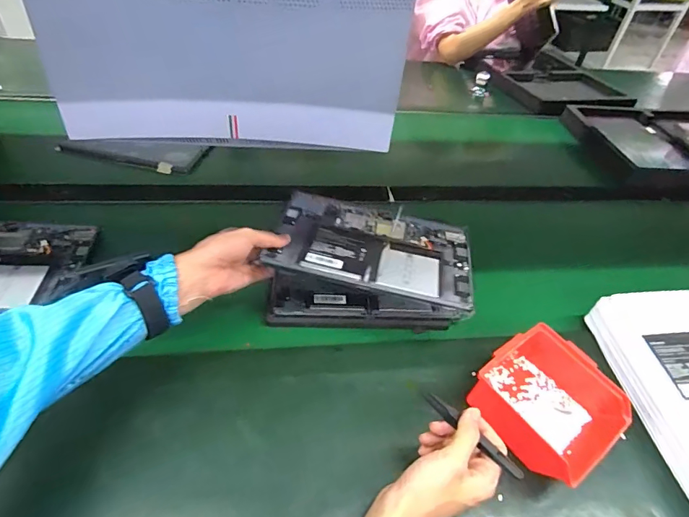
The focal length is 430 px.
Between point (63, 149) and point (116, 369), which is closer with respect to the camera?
point (116, 369)

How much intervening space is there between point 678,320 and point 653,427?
0.150 m

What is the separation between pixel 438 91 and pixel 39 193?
993 mm

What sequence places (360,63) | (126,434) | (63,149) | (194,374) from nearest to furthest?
(126,434) < (194,374) < (360,63) < (63,149)

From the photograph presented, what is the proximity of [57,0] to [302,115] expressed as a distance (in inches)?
12.99

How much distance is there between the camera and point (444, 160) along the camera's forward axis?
0.933 m

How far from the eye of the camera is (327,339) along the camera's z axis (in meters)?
0.543

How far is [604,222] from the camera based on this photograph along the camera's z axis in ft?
2.819

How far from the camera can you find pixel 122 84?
58.8 cm

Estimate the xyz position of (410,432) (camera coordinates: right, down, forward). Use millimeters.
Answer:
(71, 188, 465)

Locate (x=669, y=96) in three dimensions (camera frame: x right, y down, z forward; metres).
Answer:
(1.210, -0.603, 1.604)

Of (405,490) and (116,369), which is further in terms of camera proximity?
(116,369)

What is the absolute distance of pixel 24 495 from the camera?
40.3 cm

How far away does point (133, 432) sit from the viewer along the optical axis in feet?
1.459

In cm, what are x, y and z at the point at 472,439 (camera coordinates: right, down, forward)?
(11.2, 15.8, 37.6)

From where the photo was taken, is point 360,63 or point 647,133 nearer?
point 360,63

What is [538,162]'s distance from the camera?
962mm

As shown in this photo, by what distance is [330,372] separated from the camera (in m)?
0.504

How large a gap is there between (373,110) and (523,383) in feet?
1.436

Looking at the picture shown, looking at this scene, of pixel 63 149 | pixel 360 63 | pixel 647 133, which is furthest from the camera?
pixel 647 133

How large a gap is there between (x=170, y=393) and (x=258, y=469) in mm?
131

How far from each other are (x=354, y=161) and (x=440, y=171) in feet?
0.605

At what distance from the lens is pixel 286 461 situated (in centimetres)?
43.3
